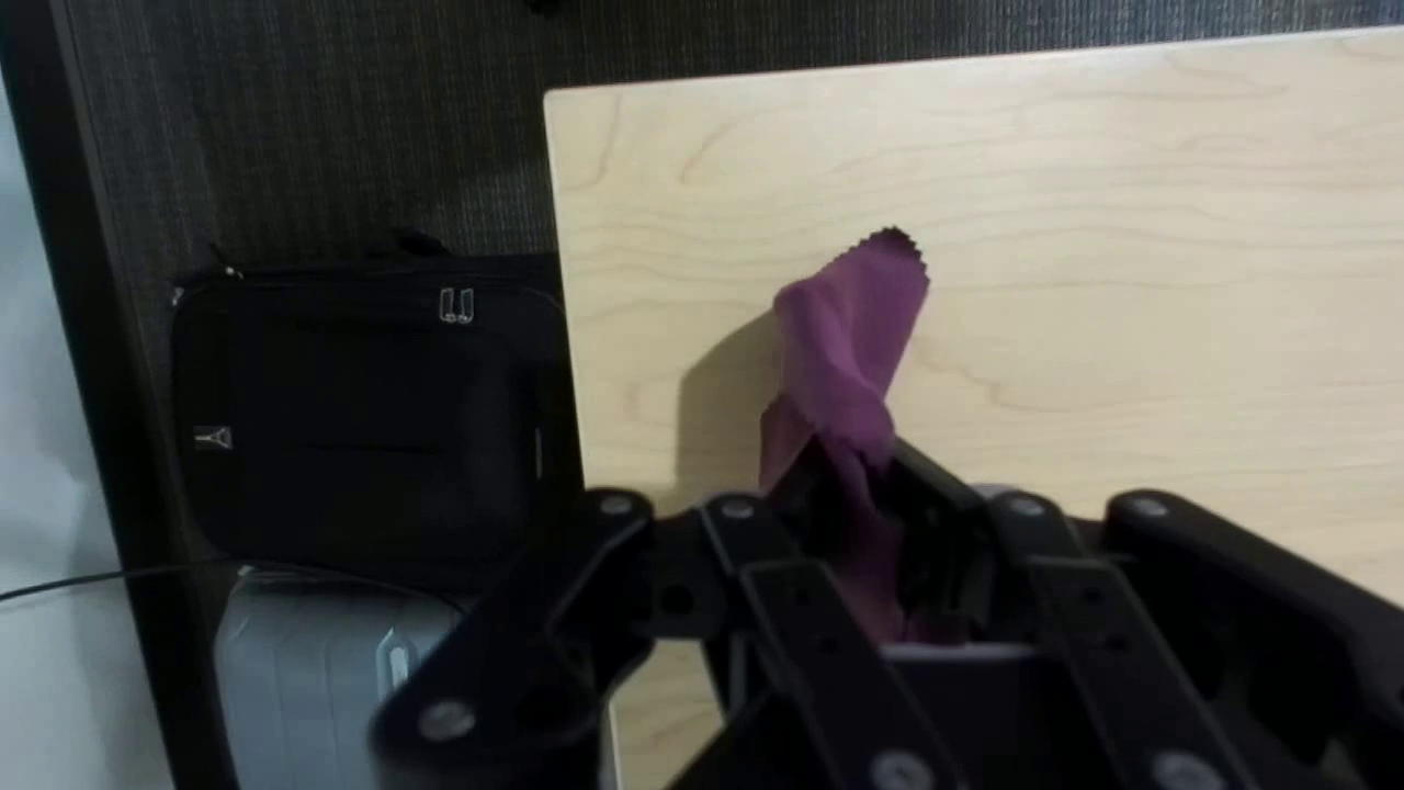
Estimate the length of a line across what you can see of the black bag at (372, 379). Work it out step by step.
Actual size: about 33.7 cm
Opposite edges: (365, 262), (386, 580)
Size in pixels = sqrt((386 - 365)^2 + (580 - 262)^2) = 319 px
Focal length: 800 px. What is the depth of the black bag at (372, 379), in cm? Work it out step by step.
Depth = focal length * actual size / size in pixels = 800 * 33.7 / 319 = 84.5 cm
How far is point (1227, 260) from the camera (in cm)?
24.7
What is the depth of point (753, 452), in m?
0.27
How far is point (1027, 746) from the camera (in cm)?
8.2
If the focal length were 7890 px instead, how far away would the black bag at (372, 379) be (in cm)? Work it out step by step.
Depth = focal length * actual size / size in pixels = 7890 * 33.7 / 319 = 833.5 cm
